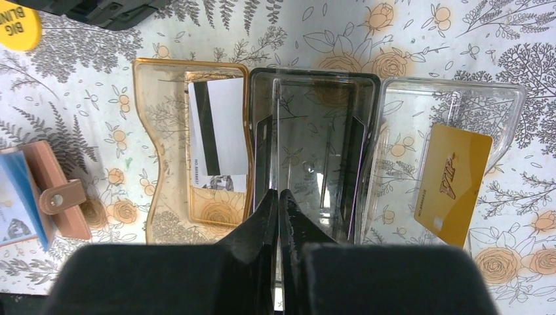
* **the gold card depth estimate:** 8.0 inches
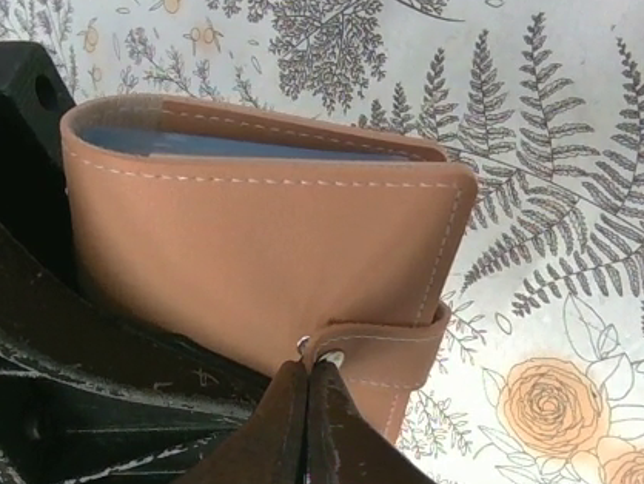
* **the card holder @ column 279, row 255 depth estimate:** 4.9 inches
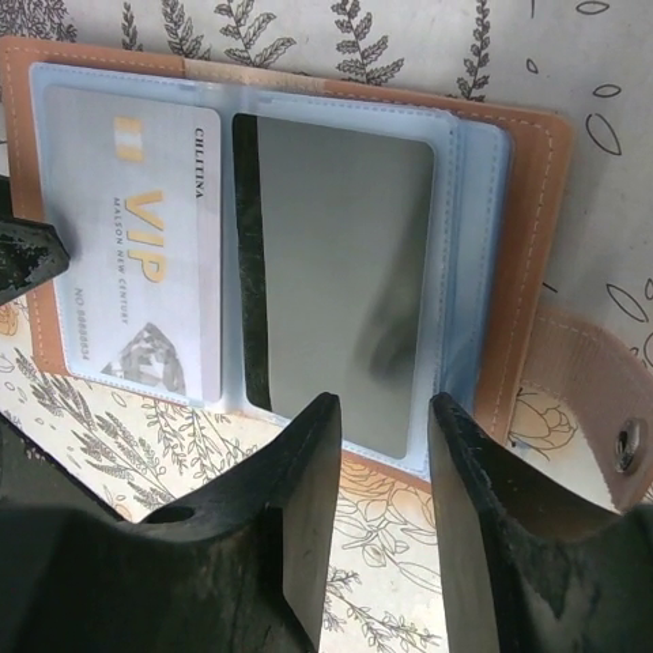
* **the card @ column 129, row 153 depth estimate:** 6.3 inches
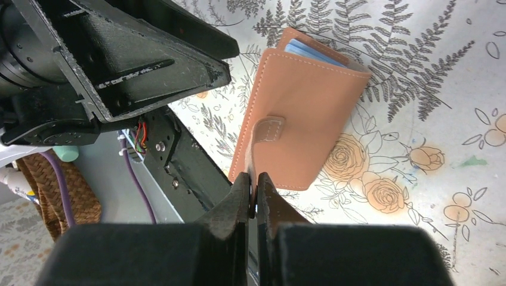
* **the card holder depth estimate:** 6.4 inches
